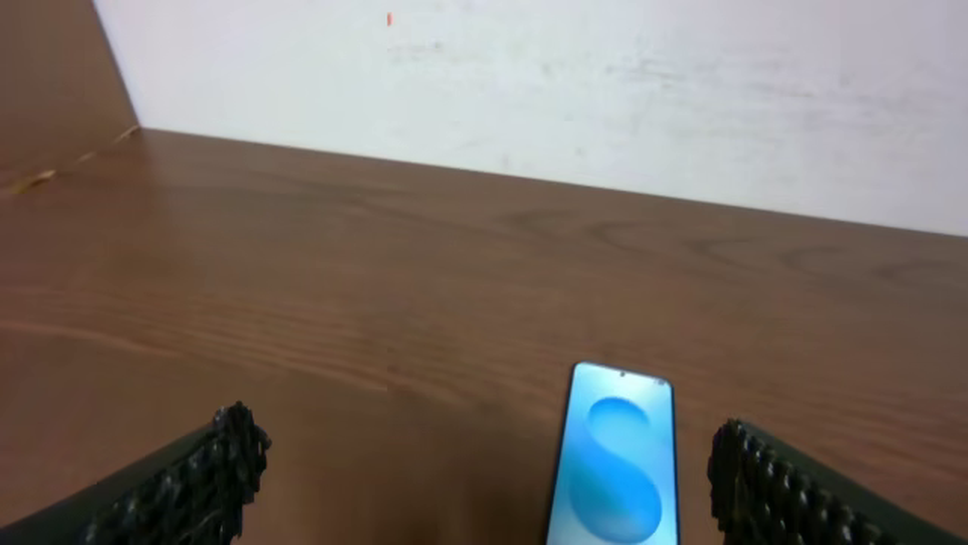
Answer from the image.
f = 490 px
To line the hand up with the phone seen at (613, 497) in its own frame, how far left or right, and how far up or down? right by 7.6 cm, then down by 17.6 cm
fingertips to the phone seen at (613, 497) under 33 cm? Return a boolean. true
